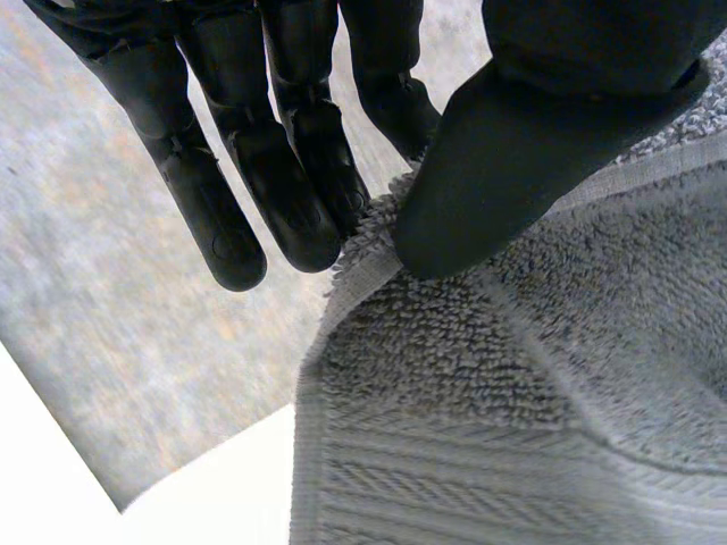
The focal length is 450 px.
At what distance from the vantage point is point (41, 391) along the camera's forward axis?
60.5 cm

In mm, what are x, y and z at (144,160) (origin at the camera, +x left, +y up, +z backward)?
(304, 160, -613)

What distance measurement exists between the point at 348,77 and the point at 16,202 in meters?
0.486

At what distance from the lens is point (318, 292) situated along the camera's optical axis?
67.7cm

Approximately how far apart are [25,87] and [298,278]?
435mm

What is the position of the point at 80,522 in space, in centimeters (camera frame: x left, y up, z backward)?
(34.8, -30.3, -54.1)

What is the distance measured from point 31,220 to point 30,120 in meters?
0.131

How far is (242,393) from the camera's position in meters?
0.661

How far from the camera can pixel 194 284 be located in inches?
25.10

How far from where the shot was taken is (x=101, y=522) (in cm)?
57.1

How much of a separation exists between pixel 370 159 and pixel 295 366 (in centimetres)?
33.4

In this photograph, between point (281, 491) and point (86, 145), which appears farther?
point (86, 145)

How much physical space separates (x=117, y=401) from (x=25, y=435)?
109 mm

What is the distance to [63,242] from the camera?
0.598 metres

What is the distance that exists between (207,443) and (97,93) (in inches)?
20.20

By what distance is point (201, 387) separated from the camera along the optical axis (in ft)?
2.127

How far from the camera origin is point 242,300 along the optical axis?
653 mm

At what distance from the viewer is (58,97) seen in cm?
58.6

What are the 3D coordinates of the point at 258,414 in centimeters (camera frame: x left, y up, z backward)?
(15.9, -20.8, -66.7)

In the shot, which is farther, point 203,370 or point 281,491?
point 203,370
